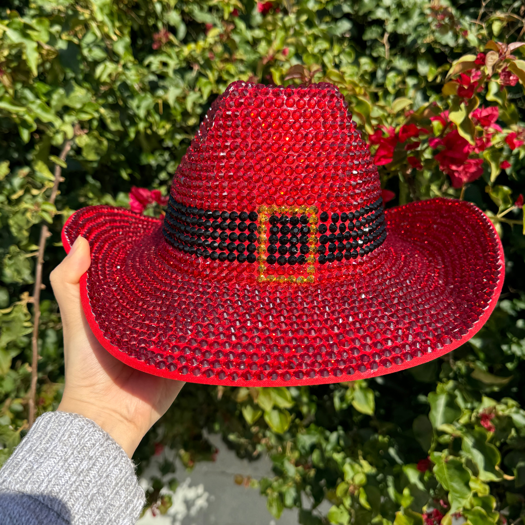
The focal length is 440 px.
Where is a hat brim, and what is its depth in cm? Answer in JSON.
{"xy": [358, 309], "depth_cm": 31.3}
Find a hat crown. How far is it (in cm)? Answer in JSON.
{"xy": [278, 151], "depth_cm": 31.7}
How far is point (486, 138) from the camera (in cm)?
45.9
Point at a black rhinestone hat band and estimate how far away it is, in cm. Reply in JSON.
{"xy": [282, 234], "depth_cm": 32.0}
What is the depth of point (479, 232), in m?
0.389
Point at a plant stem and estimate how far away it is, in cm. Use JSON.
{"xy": [39, 287], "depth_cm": 53.9}
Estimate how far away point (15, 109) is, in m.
0.452
